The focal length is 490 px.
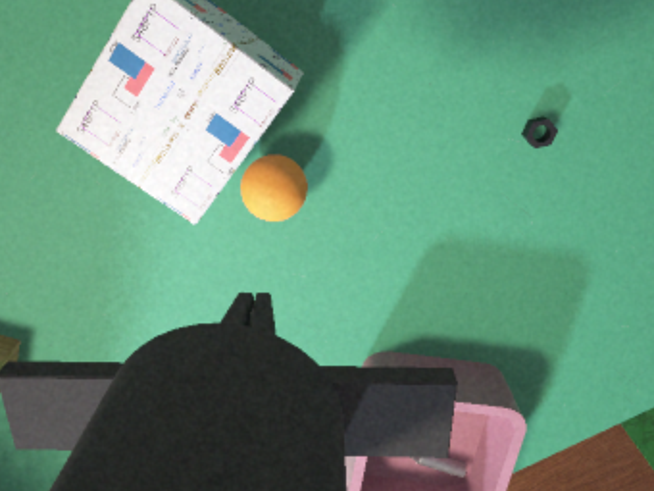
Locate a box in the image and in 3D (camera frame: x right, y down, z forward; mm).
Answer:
(177,97), at (-67, -67, 211)

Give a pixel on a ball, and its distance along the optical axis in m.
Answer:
(274,187), 0.272 m

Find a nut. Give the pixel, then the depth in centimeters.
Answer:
(545, 137), 29.4 centimeters

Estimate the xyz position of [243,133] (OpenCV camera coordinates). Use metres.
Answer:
(-0.039, -0.052, 0.219)

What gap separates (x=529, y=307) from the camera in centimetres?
35.0

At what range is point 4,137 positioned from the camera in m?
0.299

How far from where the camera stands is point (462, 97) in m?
0.287

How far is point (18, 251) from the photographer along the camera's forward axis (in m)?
0.334

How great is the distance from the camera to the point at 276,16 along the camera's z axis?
267mm

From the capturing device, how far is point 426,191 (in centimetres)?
31.4

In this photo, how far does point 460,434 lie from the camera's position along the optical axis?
396 millimetres

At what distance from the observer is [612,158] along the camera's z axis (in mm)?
304
